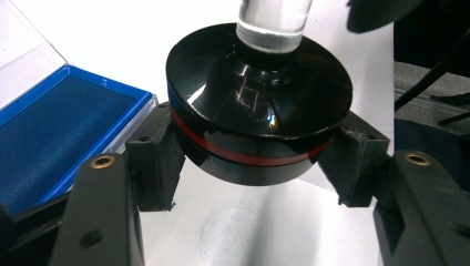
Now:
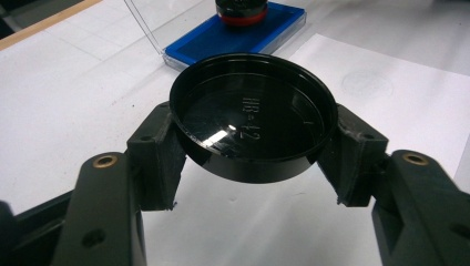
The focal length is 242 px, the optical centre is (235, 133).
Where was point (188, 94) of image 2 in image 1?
moved
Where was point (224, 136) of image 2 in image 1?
moved
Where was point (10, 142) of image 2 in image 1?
out of view
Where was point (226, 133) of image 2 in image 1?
moved
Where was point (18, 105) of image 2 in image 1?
out of view
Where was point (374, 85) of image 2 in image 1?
[247, 235]
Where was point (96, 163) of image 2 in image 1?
on the gripper
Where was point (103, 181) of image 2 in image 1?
on the gripper
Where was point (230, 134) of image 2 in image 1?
moved
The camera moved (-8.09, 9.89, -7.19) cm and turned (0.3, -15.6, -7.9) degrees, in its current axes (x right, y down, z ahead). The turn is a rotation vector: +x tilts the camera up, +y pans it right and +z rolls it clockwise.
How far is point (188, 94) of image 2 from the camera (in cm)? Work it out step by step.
Match in image 1: it moved, so can't triangulate
Depth ≈ 11.7 cm
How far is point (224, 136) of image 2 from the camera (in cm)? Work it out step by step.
Match in image 1: it moved, so can't triangulate
Depth ≈ 10.4 cm
